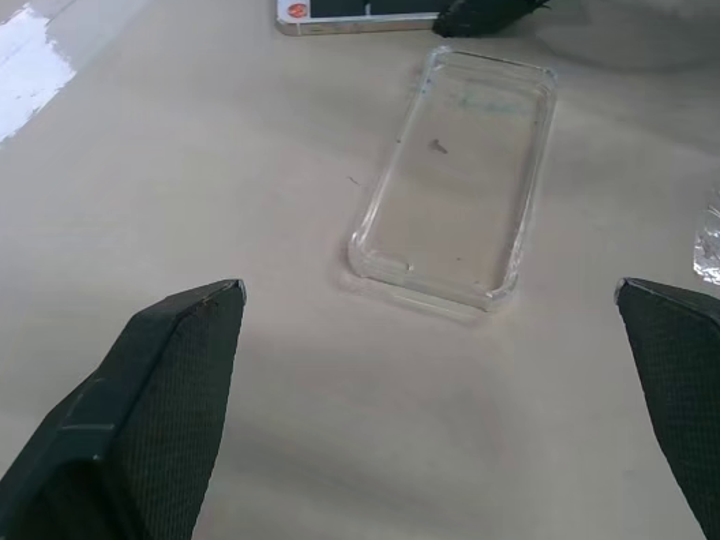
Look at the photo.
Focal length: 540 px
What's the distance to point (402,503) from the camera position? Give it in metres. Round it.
roughly 0.15 m

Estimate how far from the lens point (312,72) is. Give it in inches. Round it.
roughly 10 in

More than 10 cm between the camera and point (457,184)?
yes

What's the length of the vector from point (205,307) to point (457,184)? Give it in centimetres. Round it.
roughly 14 cm

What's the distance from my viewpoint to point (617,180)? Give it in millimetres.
roughly 206 mm

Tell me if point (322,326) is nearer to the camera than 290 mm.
yes

